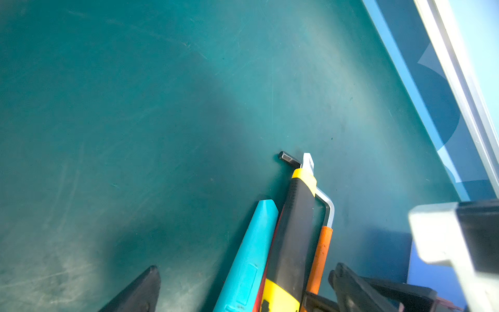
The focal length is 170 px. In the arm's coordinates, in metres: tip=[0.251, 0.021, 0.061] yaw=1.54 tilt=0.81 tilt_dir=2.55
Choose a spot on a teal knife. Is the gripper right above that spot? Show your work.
Teal knife: at (251, 257)
Going straight down, the gripper lands at: (213, 248)
Gap right in the picture ≈ 0.027 m
Gap up in the picture ≈ -0.007 m
Picture right, in the arm's axes = (cos(yaw), sin(yaw)) = (cos(1.54), sin(1.54)) = (0.031, 1.000)
Picture up, in the arm's axes = (-sin(yaw), cos(yaw)) = (-1.000, 0.031)
Move = gap right × picture right + gap up × picture up = 0.027 × (0.031, 1.000) + (-0.007) × (-1.000, 0.031) = (0.008, 0.027) m
Target = tip + move = (0.251, 0.021) + (0.008, 0.027) = (0.259, 0.048) m
Distance to move = √(0.008² + 0.027²) = 0.028 m
Lined up (within 0.02 m)? 0.028 ≥ 0.02, so no
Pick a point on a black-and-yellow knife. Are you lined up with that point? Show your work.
Black-and-yellow knife: at (294, 229)
Going straight down, the gripper lands at: (213, 248)
Gap right in the picture ≈ 0.063 m
Gap up in the picture ≈ 0.011 m
Picture right, in the arm's axes = (cos(yaw), sin(yaw)) = (cos(1.54), sin(1.54)) = (0.031, 1.000)
Picture up, in the arm's axes = (-sin(yaw), cos(yaw)) = (-1.000, 0.031)
Move = gap right × picture right + gap up × picture up = 0.063 × (0.031, 1.000) + 0.011 × (-1.000, 0.031) = (-0.009, 0.063) m
Target = tip + move = (0.251, 0.021) + (-0.009, 0.063) = (0.242, 0.084) m
Distance to move = √((-0.009)² + 0.063²) = 0.064 m
Lined up (within 0.02 m)? 0.064 ≥ 0.02, so no
